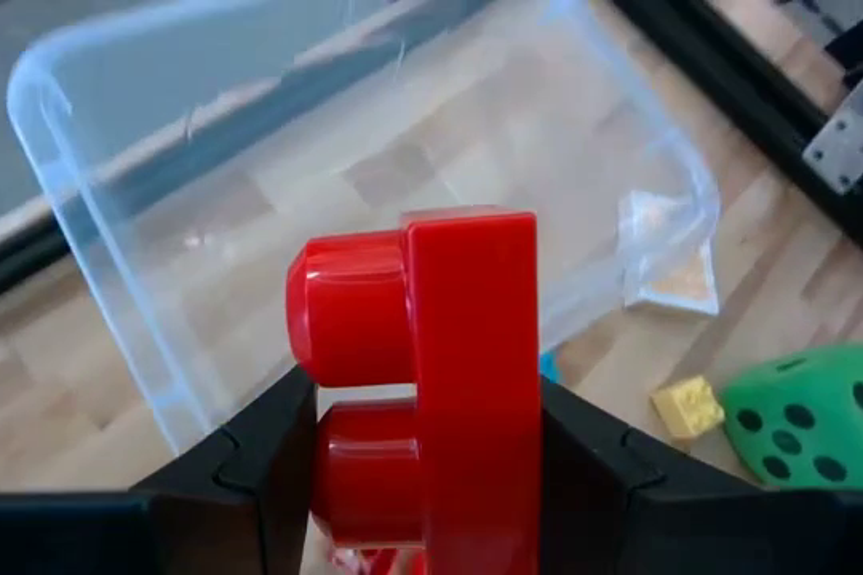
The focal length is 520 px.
If someone said the red two-stud block at pixel (413, 310) is farther from the camera than the small yellow plastic block at pixel (686, 404), would they be wrong or right? wrong
Using a camera frame where z increases straight out from the lens, is the z value of the red two-stud block at pixel (413, 310) larger than that of the small yellow plastic block at pixel (686, 404)? no
